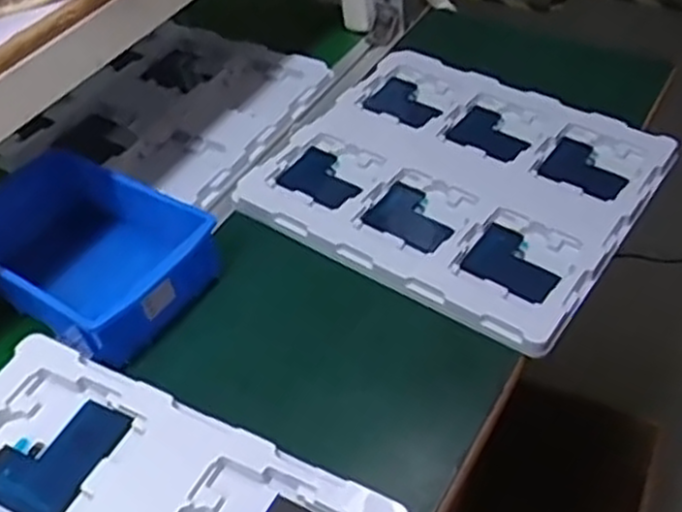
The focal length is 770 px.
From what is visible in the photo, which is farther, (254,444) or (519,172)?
(519,172)

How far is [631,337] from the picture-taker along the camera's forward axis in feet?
4.152

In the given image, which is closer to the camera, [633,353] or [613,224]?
[613,224]

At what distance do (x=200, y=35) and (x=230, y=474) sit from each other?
2.039ft

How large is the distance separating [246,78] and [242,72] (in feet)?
0.041

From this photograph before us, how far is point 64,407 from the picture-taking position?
1.610ft

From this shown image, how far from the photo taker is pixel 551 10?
2.174 m

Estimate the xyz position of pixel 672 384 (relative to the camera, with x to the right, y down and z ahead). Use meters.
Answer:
(0.580, 0.224, 1.325)

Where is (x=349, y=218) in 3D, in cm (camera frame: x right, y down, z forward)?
(0.7, -3.3, 67.9)

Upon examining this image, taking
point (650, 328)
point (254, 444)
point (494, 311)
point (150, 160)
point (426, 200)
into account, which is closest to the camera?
point (254, 444)

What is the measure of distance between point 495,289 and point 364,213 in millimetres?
140

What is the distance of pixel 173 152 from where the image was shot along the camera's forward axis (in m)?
0.781

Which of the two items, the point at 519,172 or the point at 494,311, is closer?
the point at 494,311

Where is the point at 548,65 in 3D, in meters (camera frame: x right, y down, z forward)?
(0.249, -0.228, 0.917)

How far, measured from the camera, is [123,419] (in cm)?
48.1

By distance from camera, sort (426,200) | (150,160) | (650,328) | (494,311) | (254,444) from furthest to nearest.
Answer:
(650,328)
(150,160)
(426,200)
(494,311)
(254,444)

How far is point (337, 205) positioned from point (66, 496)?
34.3cm

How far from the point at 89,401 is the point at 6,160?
39.2 cm

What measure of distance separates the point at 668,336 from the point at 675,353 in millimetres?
46

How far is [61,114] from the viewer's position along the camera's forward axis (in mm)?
835

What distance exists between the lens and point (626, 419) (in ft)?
3.043

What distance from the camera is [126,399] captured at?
485 millimetres

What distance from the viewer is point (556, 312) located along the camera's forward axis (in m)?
0.588
